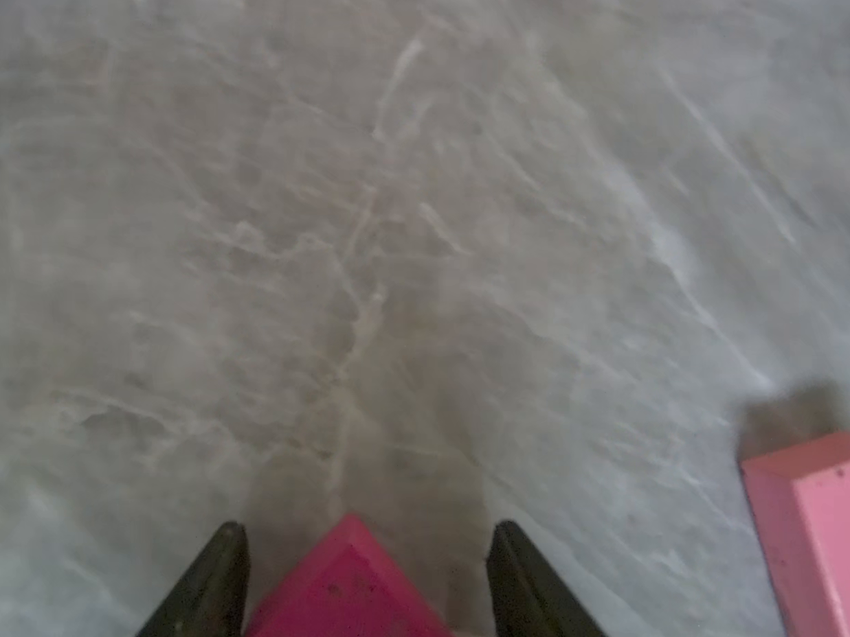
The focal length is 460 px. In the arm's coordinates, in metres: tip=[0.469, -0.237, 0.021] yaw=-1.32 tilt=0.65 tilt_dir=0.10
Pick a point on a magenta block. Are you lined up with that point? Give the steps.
Magenta block: pixel (348, 625)
Where the gripper would land if it went straight down: (369, 551)
Gap right in the image ~ -0.004 m
Gap up in the image ~ -0.009 m
Image right, in the arm's axes = (cos(yaw), sin(yaw)) = (cos(-1.32), sin(-1.32)) = (0.248, -0.969)
Image up, in the arm's axes = (-sin(yaw), cos(yaw)) = (0.969, 0.248)
Move = gap right * image right + gap up * image up = -0.004 * (0.248, -0.969) + (-0.009) * (0.969, 0.248) = (-0.010, 0.002) m
New position = tip + move = (0.469, -0.237) + (-0.010, 0.002) = (0.459, -0.235) m
Length of the move = sqrt((-0.010)**2 + 0.002**2) = 0.010 m
Lined up (within 0.02 m)? 0.010 < 0.02, so yes
